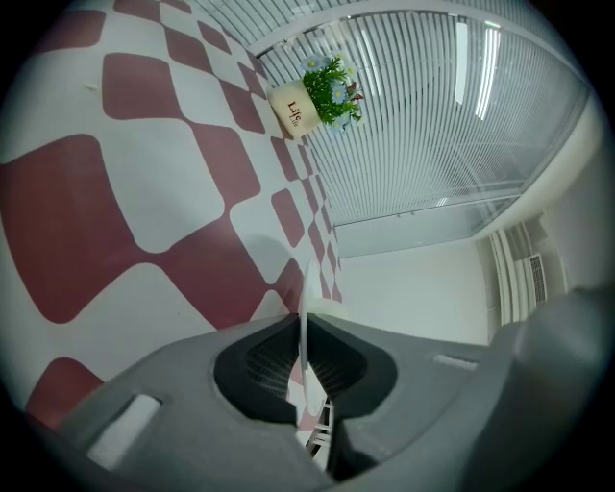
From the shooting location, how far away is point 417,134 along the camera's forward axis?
1.303 ft

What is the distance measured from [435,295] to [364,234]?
5.058 feet

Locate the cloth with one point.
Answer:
[114, 193]

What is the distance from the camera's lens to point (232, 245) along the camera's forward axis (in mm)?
116

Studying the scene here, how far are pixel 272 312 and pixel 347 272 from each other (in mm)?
2240

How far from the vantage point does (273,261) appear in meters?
0.163

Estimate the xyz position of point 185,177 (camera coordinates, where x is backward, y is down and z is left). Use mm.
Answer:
(-82, -50, 87)

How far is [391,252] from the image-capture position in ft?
6.430

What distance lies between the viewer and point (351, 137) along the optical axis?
0.463m

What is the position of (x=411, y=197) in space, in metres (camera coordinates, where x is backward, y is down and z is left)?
(-0.767, -0.308, -0.675)

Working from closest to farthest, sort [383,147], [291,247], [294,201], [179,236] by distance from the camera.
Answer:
[179,236] → [291,247] → [294,201] → [383,147]

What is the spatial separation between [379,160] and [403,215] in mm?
603

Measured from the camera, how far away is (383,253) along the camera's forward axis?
203.4cm

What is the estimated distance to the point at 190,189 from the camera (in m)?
0.086

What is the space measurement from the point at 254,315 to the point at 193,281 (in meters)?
0.064

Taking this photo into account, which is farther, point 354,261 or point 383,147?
point 354,261

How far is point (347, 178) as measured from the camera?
2.193 ft

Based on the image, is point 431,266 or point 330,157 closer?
point 330,157
